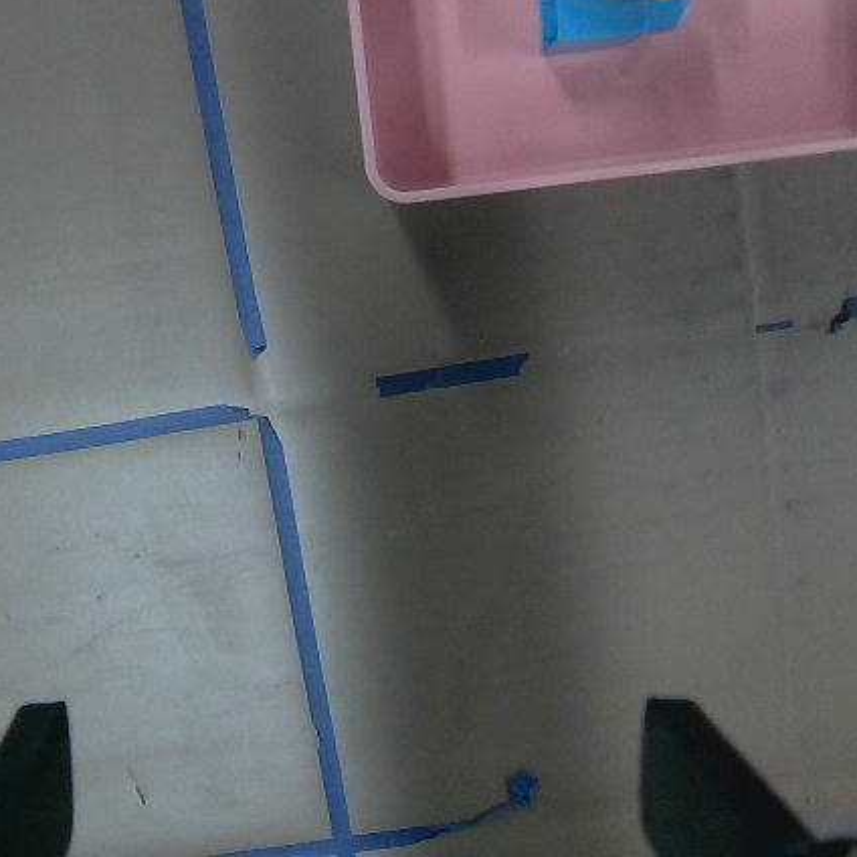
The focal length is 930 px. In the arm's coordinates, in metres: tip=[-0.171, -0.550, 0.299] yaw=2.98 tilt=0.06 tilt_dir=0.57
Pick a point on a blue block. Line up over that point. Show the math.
Blue block: pixel (587, 19)
Spot straight below the gripper: (341, 400)
Error right in the image ≈ 0.105 m
Error up in the image ≈ 0.171 m
Image right, in the arm's axes = (cos(yaw), sin(yaw)) = (cos(2.98), sin(2.98)) = (-0.987, 0.161)
Image up, in the arm's axes = (-sin(yaw), cos(yaw)) = (-0.161, -0.987)
Move = error right * image right + error up * image up = 0.105 * (-0.987, 0.161) + 0.171 * (-0.161, -0.987) = (-0.131, -0.152) m
New position = tip + move = (-0.171, -0.550) + (-0.131, -0.152) = (-0.302, -0.702) m
Length of the move = sqrt((-0.131)^2 + (-0.152)^2) = 0.201 m
Already lined up (within 0.02 m)? 0.201 >= 0.02, so no
